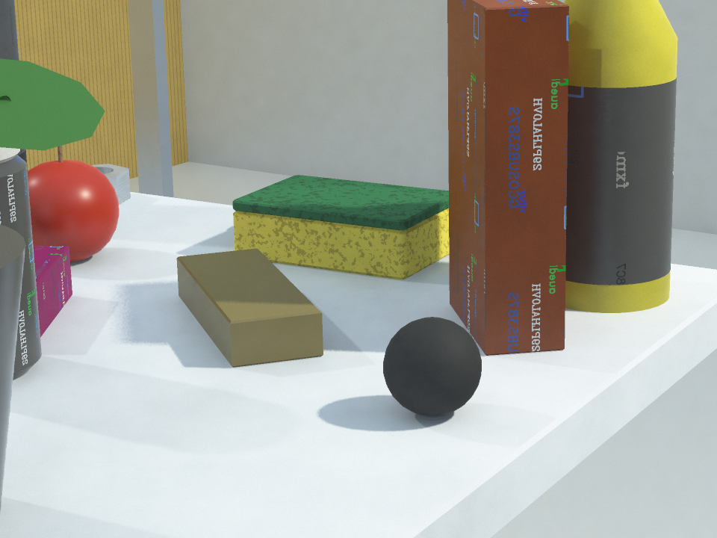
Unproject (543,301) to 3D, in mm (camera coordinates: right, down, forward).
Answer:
(88, 15, 801)

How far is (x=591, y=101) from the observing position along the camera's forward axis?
2.742 ft

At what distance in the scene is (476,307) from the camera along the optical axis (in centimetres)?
81.6

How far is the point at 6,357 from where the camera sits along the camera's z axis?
1.979ft

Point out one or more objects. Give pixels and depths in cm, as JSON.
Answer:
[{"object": "block", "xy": [249, 308], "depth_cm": 80.8}, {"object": "box", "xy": [508, 171], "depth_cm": 78.0}]

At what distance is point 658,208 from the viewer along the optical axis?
85.7 cm

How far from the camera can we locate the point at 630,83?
2.726 feet

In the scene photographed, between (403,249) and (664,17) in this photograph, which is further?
(403,249)

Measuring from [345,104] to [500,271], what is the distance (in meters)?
4.19

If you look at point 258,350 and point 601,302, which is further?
point 601,302

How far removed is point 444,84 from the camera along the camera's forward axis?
4743 millimetres

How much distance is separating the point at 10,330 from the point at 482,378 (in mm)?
252

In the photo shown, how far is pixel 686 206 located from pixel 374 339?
3.68m

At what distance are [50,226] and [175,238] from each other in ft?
0.33

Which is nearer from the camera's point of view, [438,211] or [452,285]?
[452,285]

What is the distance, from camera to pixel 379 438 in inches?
27.83

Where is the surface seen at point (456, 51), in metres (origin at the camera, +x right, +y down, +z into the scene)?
(0.048, -0.107, 0.824)

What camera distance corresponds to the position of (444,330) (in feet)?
2.34
